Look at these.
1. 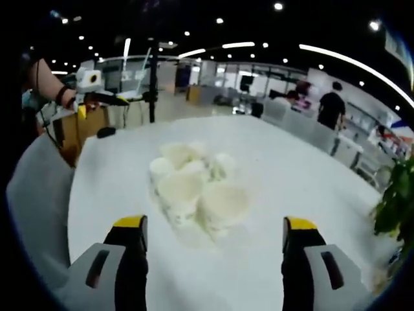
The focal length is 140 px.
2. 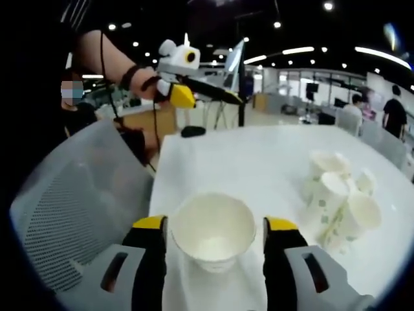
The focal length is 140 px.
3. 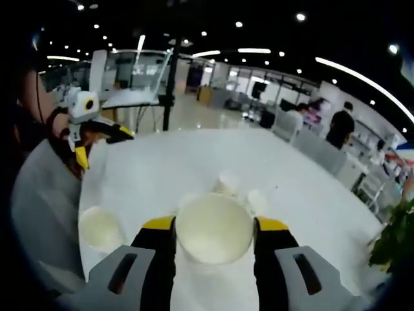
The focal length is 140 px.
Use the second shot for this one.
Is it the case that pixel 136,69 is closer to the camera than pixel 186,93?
No.
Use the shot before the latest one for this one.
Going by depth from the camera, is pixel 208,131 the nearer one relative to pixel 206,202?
No.
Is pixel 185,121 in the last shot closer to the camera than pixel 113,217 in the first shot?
No.
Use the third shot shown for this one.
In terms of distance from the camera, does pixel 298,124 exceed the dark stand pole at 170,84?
Yes.
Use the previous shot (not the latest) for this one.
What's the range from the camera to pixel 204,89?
Approximately 11.0 inches.
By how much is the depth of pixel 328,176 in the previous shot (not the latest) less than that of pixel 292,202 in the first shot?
6.3 inches.
